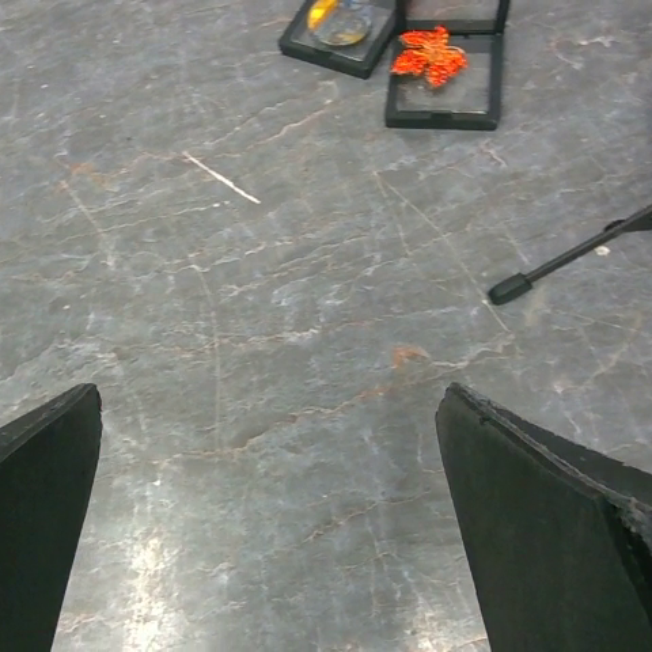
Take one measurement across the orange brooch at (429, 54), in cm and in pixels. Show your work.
Actual size ≈ 4.2 cm
Opposite edges: (402, 44), (463, 67)
Size in the image = √((463 - 402)² + (67 - 44)²) = 65 px
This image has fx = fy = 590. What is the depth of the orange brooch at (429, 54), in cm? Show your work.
Depth = focal length · actual size / size in the image = 590 · 4.2 / 65 = 38.1 cm
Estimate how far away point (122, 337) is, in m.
0.356
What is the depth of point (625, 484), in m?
0.083
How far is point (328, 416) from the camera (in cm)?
31.8
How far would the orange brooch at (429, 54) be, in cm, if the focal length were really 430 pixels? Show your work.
Depth = focal length · actual size / size in the image = 430 · 4.2 / 65 = 27.8 cm
